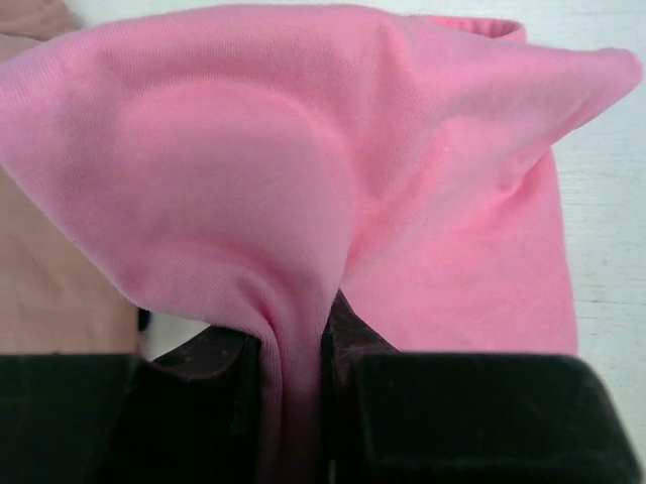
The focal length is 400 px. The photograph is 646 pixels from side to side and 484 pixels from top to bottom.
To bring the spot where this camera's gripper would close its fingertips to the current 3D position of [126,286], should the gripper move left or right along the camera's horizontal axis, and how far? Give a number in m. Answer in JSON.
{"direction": "left", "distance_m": 0.043}

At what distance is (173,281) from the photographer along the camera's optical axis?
0.098 m

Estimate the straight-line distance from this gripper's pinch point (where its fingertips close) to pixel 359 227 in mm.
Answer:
41

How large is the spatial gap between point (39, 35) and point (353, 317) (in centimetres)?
22.4

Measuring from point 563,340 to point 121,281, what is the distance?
0.746 feet

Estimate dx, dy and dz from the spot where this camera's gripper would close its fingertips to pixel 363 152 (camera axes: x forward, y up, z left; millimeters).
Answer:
(9, 54, -25)

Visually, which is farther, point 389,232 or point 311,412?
point 389,232

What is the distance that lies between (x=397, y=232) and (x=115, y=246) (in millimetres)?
117

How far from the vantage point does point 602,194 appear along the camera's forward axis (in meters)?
0.220

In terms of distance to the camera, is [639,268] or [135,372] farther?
[639,268]

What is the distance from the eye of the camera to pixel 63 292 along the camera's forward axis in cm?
21.0

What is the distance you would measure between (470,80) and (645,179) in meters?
0.142

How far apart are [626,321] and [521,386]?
0.254 meters

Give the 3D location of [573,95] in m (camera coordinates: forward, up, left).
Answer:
(0.175, 0.067, -0.115)

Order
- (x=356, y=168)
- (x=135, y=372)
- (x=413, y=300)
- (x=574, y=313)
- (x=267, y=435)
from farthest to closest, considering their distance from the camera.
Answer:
1. (x=574, y=313)
2. (x=413, y=300)
3. (x=356, y=168)
4. (x=267, y=435)
5. (x=135, y=372)

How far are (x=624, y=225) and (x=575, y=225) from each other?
2.6cm

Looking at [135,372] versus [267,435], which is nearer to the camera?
[135,372]

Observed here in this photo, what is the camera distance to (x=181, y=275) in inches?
3.88

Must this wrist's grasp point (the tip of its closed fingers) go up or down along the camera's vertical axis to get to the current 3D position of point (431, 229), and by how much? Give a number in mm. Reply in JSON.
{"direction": "up", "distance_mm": 25}

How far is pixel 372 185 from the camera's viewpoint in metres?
0.165

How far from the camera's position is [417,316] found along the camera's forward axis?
20.4cm

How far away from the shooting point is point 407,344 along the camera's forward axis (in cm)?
20.3

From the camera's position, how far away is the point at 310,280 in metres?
0.104

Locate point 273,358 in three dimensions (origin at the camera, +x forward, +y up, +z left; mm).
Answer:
(95, -27, 10)

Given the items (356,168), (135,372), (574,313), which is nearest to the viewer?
(135,372)

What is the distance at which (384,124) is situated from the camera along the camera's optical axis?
0.154 m

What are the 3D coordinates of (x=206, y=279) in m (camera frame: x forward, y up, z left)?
(0.097, -0.008, 0.027)
